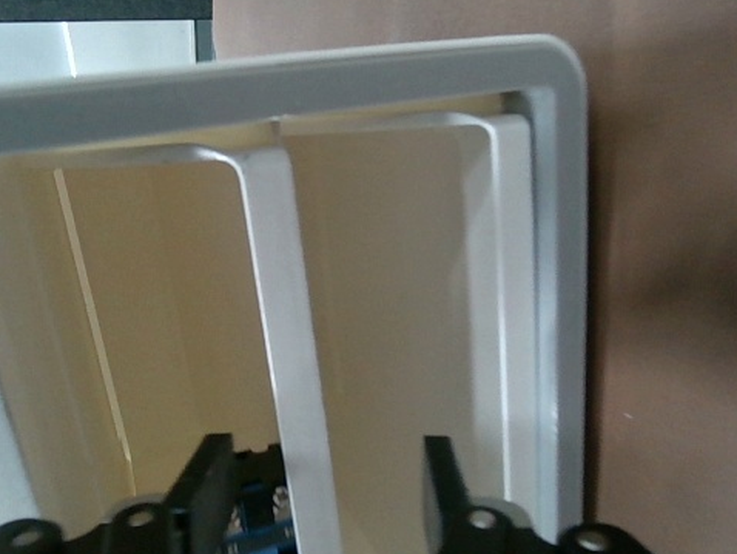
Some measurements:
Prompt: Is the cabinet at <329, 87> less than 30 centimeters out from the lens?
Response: Yes

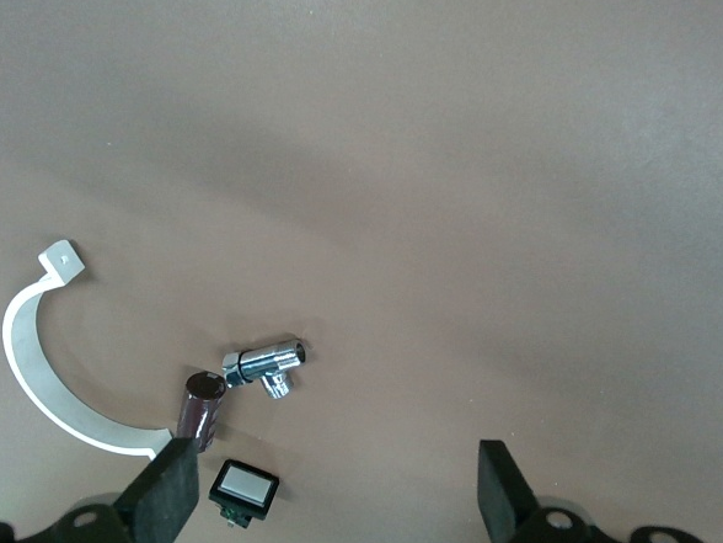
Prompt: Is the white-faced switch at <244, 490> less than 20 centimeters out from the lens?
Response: No

